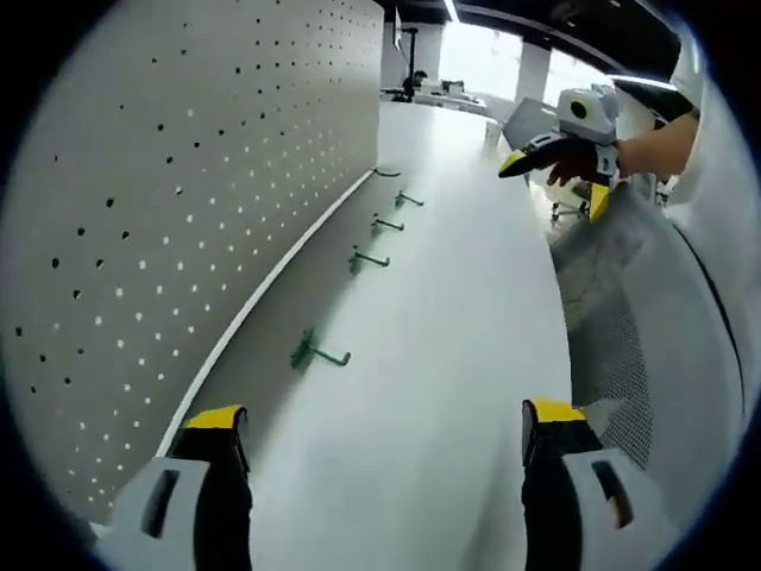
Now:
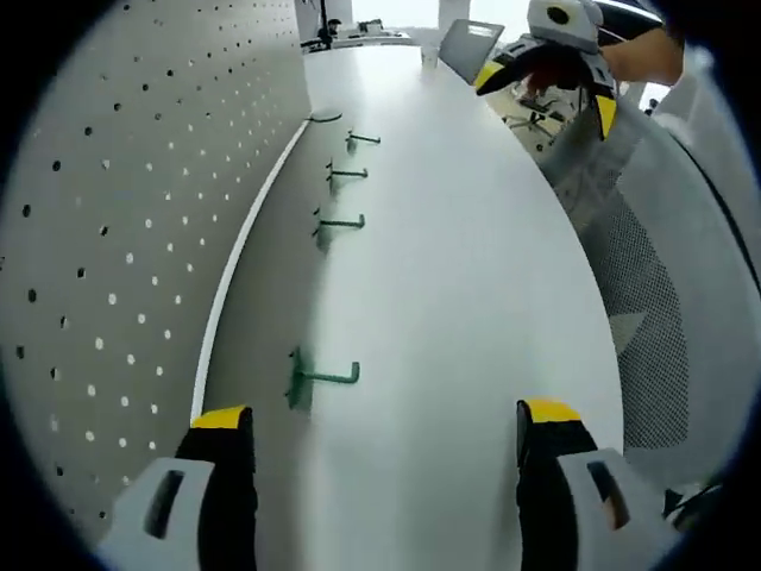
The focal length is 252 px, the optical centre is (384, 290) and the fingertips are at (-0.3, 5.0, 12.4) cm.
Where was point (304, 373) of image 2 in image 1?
[310, 347]
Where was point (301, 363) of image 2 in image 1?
[310, 339]
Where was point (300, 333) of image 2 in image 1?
[316, 320]
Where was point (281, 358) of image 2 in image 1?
[296, 331]
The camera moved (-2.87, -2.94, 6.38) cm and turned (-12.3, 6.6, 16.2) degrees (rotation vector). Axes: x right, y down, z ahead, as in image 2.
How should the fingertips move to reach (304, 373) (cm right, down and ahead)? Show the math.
Match in image 1: (310, 347)
Lens distortion: small
Corrected for the turn = (310, 347) rotated by (12.3, -6.6, -16.2) degrees = (292, 316)
Disparity in y = 316 - 373 = -57 px
Pixels from centre = 316 - 290 = 26 px
Depth = (focal length · move down - pixels from centre · move ahead) / disparity = (252 · (-2.94) - 26 · 6.38) / (-57) = (-740.88 - 165.88) / (-57) = -906.76 / (-57) = 15.9 cm
Right of the camera ≈ -5.4 cm
Down from the camera ≈ 5.6 cm
Offset = (right, down, depth) - fingertips = (-5.4, 5.6, 15.9) - (-0.3, 5.0, 12.4) = (-5.1, 0.6, 3.5) cm
Would closing now pinch that exact spot? no
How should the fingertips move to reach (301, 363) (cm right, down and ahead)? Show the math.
Match in image 1: (310, 339)
Lens distortion: small
Corrected for the turn = (310, 339) rotated by (12.3, -6.6, -16.2) degrees = (290, 309)
Disparity in y = 309 - 363 = -54 px
Pixels from centre = 309 - 290 = 19 px
Depth = (focal length · move down - pixels from centre · move ahead) / disparity = (252 · (-2.94) - 19 · 6.38) / (-54) = (-740.88 - 121.22) / (-54) = -862.1 / (-54) = 16.0 cm
Right of the camera ≈ -5.6 cm
Down from the camera ≈ 4.9 cm
Offset = (right, down, depth) - fingertips = (-5.6, 4.9, 16.0) - (-0.3, 5.0, 12.4) = (-5.3, -0.1, 3.6) cm
Would closing now pinch that exact spot? no
